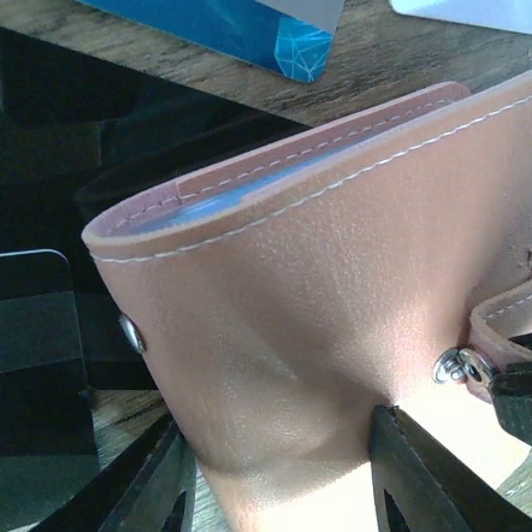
How far off are the gripper fingertips from the blue card @ 275,22? A rough figure will do. -> 76 millimetres.
